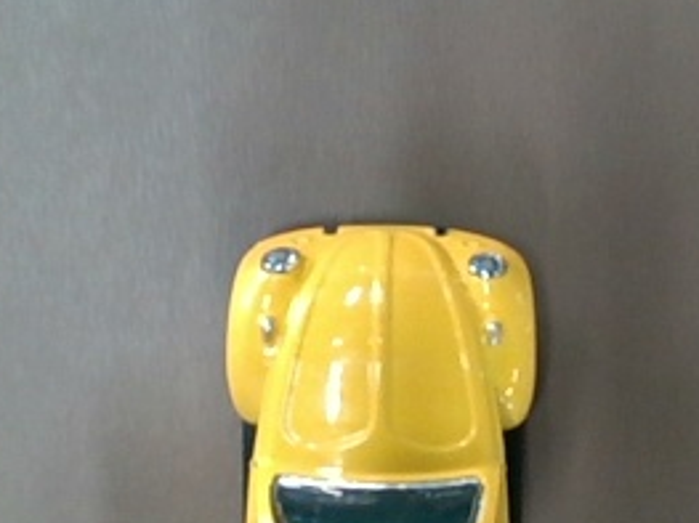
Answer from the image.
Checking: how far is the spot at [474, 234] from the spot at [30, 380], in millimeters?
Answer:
It's about 78 mm.
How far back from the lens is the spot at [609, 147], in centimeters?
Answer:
It's roughly 16.8 cm from the lens.
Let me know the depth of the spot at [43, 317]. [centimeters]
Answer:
I'd say 17.4 cm.
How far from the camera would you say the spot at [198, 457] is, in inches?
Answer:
Estimated at 6.9 in.
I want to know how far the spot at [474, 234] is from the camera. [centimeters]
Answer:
Maybe 16.0 cm.
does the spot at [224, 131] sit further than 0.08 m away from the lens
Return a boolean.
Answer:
true
